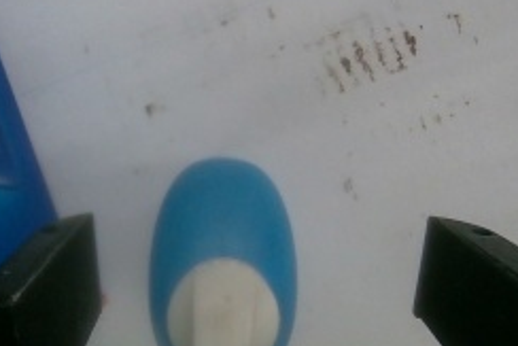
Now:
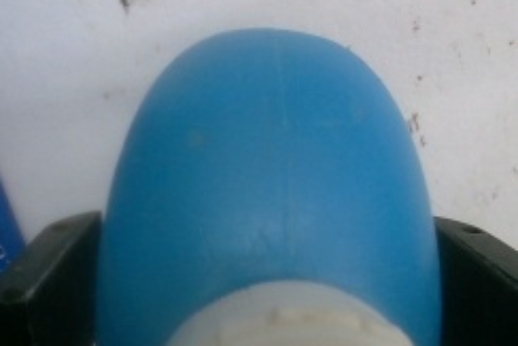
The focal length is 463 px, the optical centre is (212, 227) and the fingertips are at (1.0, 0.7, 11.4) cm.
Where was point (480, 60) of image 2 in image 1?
[390, 141]
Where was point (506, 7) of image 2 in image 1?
[404, 107]
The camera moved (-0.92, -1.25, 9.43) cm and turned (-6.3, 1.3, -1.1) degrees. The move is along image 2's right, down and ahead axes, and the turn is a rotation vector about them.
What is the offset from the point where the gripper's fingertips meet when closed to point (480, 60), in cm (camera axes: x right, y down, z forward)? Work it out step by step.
Same point in image 1: (390, 141)
Lens distortion: small
With the camera's turn undone = (390, 141) rotated by (6.3, -1.3, 1.1) degrees = (385, 91)
Parallax in x = 385 - 480 = -95 px
Pixels from centre = 385 - 212 = 173 px
Depth = (focal length × move right - pixels from centre × move ahead) / parallax = (463 × (-0.92) - 173 × 9.43) / (-95) = (-425.96 - 1631.39) / (-95) = -2057.35 / (-95) = 21.7 cm
Right of the camera ≈ 12.7 cm
Down from the camera ≈ -7.9 cm
Offset = (right, down, depth) - fingertips = (12.7, -7.9, 21.7) - (1.0, 0.7, 11.4) = (11.7, -8.6, 10.3) cm
If I closed now, would that point be between the fingertips? no
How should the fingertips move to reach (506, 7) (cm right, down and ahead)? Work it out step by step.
Same point in image 1: (404, 107)
Lens distortion: small
With the camera's turn undone = (404, 107) rotated by (6.3, -1.3, 1.1) degrees = (401, 56)
Parallax in x = 401 - 506 = -105 px
Pixels from centre = 401 - 212 = 189 px
Depth = (focal length × move right - pixels from centre × move ahead) / parallax = (463 × (-0.92) - 189 × 9.43) / (-105) = (-425.96 - 1782.27) / (-105) = -2208.23 / (-105) = 21.0 cm
Right of the camera ≈ 13.5 cm
Down from the camera ≈ -10.1 cm
Offset = (right, down, depth) - fingertips = (13.5, -10.1, 21.0) - (1.0, 0.7, 11.4) = (12.5, -10.8, 9.6) cm
If I closed now, would that point be between the fingertips? no
